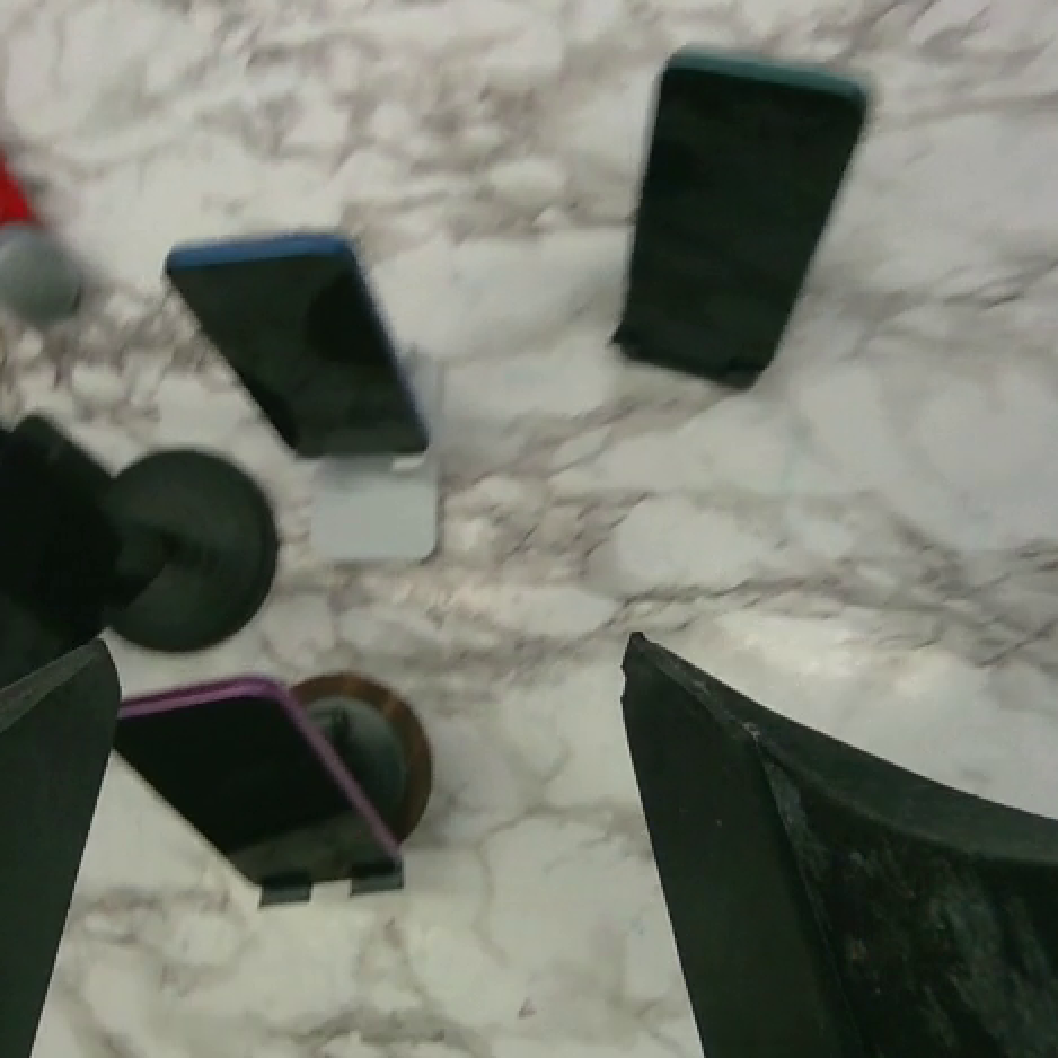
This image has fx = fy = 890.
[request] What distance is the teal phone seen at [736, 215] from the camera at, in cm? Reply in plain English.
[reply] In camera coordinates, the teal phone seen at [736, 215] has a depth of 33.6 cm.
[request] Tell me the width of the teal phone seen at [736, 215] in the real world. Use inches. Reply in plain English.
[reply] For the teal phone seen at [736, 215], the width is 2.7 in.
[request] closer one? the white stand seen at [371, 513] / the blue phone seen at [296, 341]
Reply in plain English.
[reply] Comparing the white stand seen at [371, 513] with the blue phone seen at [296, 341], the nearer to the camera is the blue phone.
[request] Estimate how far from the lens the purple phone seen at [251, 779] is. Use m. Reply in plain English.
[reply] The purple phone seen at [251, 779] lies at roughly 0.326 m from the camera.
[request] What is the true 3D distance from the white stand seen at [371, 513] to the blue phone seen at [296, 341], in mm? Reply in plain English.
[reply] The distance separating the white stand seen at [371, 513] and the blue phone seen at [296, 341] is roughly 131 mm.
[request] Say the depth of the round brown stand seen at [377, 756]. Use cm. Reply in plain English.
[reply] The estimated depth of the round brown stand seen at [377, 756] from the camera is 42.4 cm.
